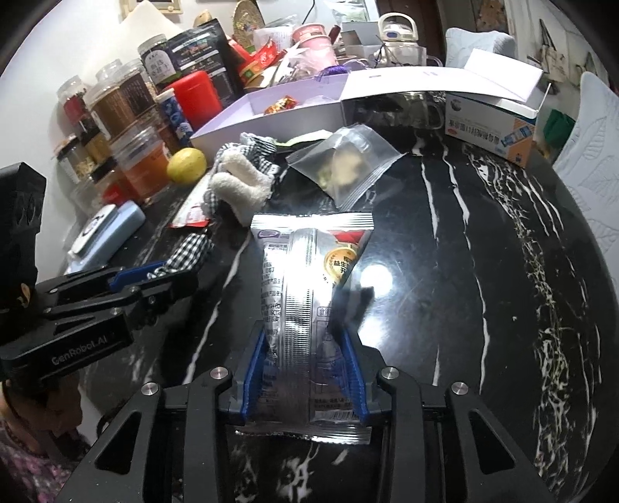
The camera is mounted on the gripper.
Of the silver foil packet @ 305,262 and the point at 343,181, which has the smaller depth?
1: the point at 343,181
2: the silver foil packet @ 305,262
Answer: 2
Of the point at 350,259 and the point at 132,404, which has the smaller depth?
1: the point at 350,259
2: the point at 132,404
Answer: 2
Of the point at 199,380 and the point at 401,138, which has the smaller depth?
1: the point at 199,380
2: the point at 401,138
Answer: 1
Of the point at 262,239 and the point at 129,147, which has the smaller depth?
1: the point at 129,147
2: the point at 262,239
Answer: 2
Checking: how far is the point at 343,181 from the silver foil packet @ 305,262?
1: 4.9 inches
2: 2.8 inches
3: 8.6 inches
4: 1.6 inches
Answer: 1
The point at 401,138 is how far from the point at 129,147?
1: 23.1 inches
2: 14.6 inches
Answer: 2
